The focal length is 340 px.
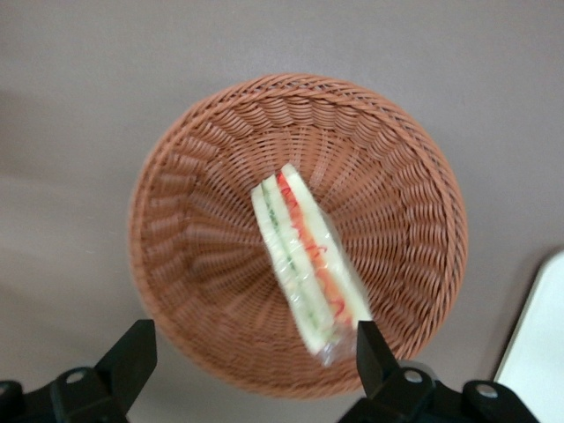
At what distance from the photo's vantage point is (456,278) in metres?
0.287

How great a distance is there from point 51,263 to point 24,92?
177 mm

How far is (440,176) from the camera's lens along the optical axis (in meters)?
0.267

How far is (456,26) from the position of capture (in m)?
0.297

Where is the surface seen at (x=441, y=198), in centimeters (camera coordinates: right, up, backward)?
(12.8, 1.4, -27.8)

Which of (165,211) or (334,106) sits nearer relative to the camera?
(334,106)

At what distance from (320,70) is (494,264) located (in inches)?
10.09

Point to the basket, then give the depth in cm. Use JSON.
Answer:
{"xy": [203, 175], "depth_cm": 32.9}

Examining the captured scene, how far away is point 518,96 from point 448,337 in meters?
0.246

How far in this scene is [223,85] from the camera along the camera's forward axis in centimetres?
32.0

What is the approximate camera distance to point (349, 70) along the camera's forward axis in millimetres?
310

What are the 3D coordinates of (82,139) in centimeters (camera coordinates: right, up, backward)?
(-20.2, 7.6, -34.0)

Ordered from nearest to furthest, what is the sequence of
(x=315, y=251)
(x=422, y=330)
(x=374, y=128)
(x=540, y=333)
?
(x=315, y=251) → (x=374, y=128) → (x=422, y=330) → (x=540, y=333)

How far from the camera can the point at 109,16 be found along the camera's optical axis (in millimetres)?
313

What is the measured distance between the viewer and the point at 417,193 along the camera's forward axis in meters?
0.297

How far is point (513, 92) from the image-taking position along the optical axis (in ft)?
1.002

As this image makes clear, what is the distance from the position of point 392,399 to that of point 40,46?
1.336 ft

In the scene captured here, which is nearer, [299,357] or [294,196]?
[294,196]
